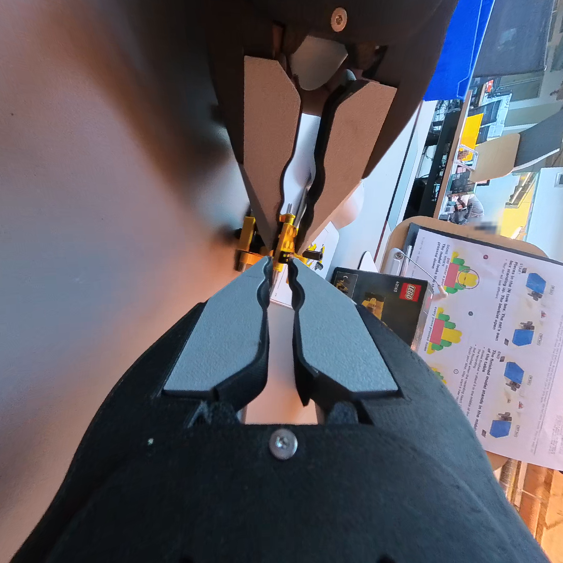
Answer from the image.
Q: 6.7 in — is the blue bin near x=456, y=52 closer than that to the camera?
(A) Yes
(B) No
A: B
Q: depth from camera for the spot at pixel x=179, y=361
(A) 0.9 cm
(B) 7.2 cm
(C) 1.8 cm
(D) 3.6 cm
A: B
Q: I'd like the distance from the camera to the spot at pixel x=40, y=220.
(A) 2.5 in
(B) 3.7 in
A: B
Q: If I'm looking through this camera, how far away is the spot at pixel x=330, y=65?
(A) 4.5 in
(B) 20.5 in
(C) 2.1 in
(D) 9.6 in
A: A
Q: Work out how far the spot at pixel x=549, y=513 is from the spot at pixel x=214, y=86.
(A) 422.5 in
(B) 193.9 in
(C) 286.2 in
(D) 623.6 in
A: C
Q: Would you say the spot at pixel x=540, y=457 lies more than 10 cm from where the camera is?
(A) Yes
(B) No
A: A
